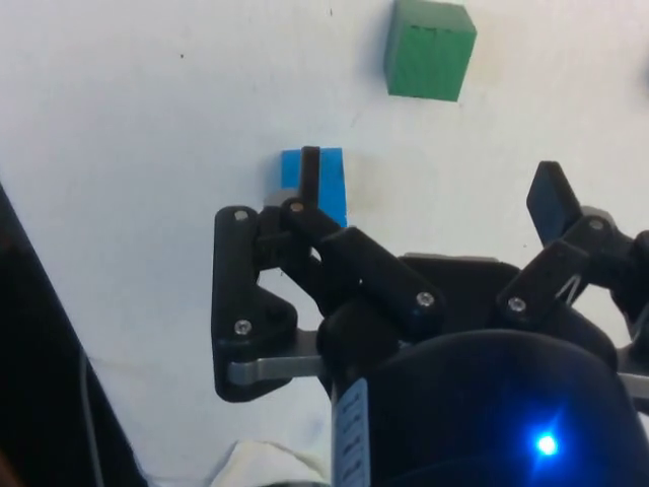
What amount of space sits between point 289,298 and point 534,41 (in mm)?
320

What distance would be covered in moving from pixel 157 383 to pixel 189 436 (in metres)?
0.109

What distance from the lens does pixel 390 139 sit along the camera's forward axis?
0.499 m

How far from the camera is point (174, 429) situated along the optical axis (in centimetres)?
75.6

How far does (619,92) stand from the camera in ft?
1.571

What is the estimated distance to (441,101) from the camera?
1.573 feet

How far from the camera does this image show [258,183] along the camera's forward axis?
0.526 meters

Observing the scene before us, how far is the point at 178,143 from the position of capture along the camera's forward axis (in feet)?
1.643

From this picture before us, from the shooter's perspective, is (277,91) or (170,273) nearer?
(277,91)

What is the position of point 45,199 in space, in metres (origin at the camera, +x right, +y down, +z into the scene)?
(-0.242, -0.047, 0.534)

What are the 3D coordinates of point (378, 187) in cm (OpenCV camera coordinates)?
(4.5, -5.8, 52.9)

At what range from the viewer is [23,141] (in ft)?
1.635

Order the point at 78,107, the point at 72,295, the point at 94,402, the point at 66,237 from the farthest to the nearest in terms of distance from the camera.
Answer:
the point at 94,402, the point at 72,295, the point at 66,237, the point at 78,107

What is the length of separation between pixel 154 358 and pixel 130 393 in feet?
0.229

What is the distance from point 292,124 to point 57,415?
32.35 inches

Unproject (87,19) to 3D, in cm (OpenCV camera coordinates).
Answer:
(-16.8, -16.5, 43.8)

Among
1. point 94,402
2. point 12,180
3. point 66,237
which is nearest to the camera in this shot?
point 12,180

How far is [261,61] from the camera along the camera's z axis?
1.499 ft

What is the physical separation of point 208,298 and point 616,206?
15.28 inches

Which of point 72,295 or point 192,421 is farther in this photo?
point 192,421

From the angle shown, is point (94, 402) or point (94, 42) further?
point (94, 402)

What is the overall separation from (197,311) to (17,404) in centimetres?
61.3

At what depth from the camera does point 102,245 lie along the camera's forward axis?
22.32 inches
